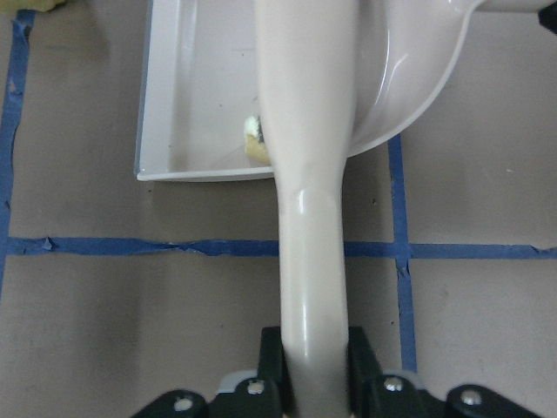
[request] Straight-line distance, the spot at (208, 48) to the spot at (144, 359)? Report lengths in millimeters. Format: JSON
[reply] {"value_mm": 191}
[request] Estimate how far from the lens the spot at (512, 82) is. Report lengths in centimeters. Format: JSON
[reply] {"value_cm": 31.0}
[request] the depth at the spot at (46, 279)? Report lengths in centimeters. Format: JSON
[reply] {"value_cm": 21.7}
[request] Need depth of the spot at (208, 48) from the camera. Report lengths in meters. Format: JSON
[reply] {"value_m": 0.258}
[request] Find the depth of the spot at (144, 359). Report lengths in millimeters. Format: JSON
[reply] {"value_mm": 219}
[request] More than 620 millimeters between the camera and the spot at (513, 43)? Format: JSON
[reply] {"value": false}
